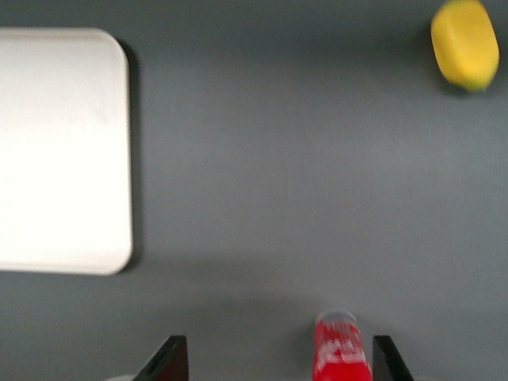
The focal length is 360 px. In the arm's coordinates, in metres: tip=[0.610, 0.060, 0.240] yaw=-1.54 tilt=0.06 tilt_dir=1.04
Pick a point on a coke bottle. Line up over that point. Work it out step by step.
Coke bottle: at (342, 375)
Going straight down, the gripper lands at: (302, 248)
Error right in the picture ≈ 0.036 m
Error up in the picture ≈ -0.084 m
Picture right, in the arm's axes = (cos(yaw), sin(yaw)) = (cos(-1.54), sin(-1.54)) = (0.031, -1.000)
Picture up, in the arm's axes = (-sin(yaw), cos(yaw)) = (1.000, 0.031)
Move = error right × picture right + error up × picture up = 0.036 × (0.031, -1.000) + (-0.084) × (1.000, 0.031) = (-0.083, -0.039) m
Target = tip + move = (0.610, 0.060) + (-0.083, -0.039) = (0.527, 0.021) m
Distance to move = √((-0.083)² + (-0.039)²) = 0.092 m
Already lined up (within 0.02 m)? 0.092 ≥ 0.02, so no
